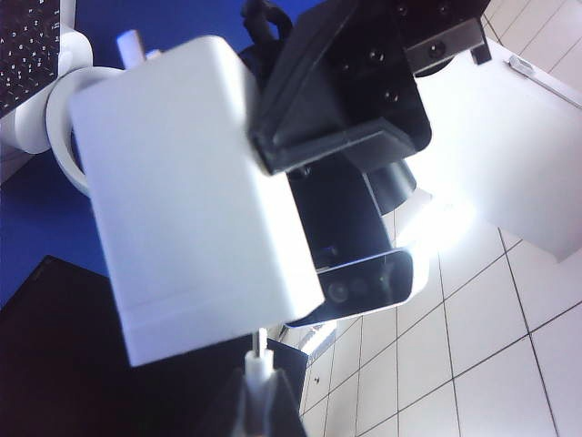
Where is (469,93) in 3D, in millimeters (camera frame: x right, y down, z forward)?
(938, -670, 2249)

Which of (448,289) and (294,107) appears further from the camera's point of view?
(448,289)

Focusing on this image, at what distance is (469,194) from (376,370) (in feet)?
4.78

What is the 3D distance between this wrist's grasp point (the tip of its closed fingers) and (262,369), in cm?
0.6

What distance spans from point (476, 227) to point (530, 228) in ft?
1.43

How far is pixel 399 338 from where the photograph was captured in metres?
3.07

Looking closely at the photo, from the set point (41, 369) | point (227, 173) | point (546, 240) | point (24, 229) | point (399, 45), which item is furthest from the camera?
point (546, 240)

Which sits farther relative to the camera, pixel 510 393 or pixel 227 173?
pixel 510 393

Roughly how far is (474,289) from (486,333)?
0.35 metres

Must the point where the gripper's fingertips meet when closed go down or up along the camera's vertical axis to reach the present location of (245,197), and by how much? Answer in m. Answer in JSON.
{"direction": "up", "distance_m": 0.042}

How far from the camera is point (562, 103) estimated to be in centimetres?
203.0

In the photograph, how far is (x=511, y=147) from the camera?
2.28 m

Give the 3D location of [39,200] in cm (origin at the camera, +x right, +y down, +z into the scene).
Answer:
(-44.2, -2.8, 71.5)

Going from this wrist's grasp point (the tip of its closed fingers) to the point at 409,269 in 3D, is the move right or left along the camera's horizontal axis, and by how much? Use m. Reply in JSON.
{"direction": "right", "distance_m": 0.058}

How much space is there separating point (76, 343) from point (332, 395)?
336.0cm

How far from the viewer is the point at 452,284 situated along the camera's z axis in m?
2.85

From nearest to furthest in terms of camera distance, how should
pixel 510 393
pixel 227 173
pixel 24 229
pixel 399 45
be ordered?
pixel 227 173
pixel 399 45
pixel 24 229
pixel 510 393

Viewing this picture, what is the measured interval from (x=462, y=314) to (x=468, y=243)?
540 millimetres

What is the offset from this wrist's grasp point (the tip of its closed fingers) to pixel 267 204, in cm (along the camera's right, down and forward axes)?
(0.2, -4.0, 0.1)

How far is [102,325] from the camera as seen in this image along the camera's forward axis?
1.592 ft

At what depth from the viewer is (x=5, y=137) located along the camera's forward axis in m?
0.62

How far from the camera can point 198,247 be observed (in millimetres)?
98

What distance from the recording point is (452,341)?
8.387 feet

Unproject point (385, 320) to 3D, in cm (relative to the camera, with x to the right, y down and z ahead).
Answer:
(72.5, 83.9, 337.9)

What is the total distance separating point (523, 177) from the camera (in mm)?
2335

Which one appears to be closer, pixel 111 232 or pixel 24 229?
pixel 111 232

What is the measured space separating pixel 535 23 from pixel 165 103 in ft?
12.18
